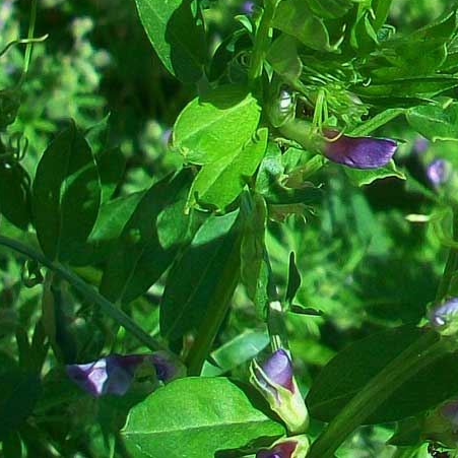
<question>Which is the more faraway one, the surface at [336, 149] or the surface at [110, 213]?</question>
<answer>In terms of distance to the camera, between the surface at [336, 149] and the surface at [110, 213] the larger belongs to the surface at [110, 213].</answer>
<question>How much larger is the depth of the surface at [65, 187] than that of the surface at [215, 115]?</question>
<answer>The surface at [65, 187] is more remote from the camera than the surface at [215, 115] by 5.1 cm.</answer>
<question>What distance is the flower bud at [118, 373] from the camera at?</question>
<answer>Relative to the camera, the flower bud at [118, 373] sits at a depth of 23.8 cm.</answer>
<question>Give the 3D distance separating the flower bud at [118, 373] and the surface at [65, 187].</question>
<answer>A straight line from the flower bud at [118, 373] to the surface at [65, 187] would be 3.2 cm long.</answer>
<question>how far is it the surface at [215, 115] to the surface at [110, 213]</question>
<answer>The surface at [110, 213] lies at a distance from the surface at [215, 115] of about 7.2 cm.</answer>
